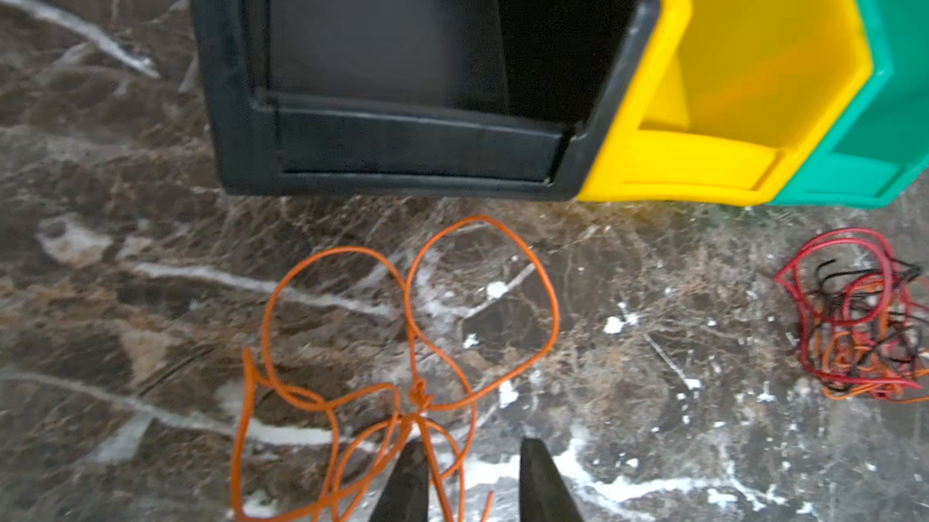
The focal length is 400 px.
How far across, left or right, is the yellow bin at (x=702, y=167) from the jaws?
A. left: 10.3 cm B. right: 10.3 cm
B. right: 10.3 cm
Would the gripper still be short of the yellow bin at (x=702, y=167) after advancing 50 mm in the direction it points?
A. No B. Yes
B. Yes
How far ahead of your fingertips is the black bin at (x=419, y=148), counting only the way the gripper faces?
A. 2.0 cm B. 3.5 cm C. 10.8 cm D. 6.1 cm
D. 6.1 cm
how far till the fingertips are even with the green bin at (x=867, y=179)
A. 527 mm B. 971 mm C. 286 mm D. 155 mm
D. 155 mm
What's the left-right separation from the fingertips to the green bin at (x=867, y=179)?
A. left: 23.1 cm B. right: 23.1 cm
B. right: 23.1 cm
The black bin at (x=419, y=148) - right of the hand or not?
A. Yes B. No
B. No
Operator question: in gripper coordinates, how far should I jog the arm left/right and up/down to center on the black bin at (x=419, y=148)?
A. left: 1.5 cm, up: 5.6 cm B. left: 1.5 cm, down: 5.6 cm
A. left: 1.5 cm, up: 5.6 cm
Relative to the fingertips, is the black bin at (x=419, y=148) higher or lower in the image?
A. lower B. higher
B. higher
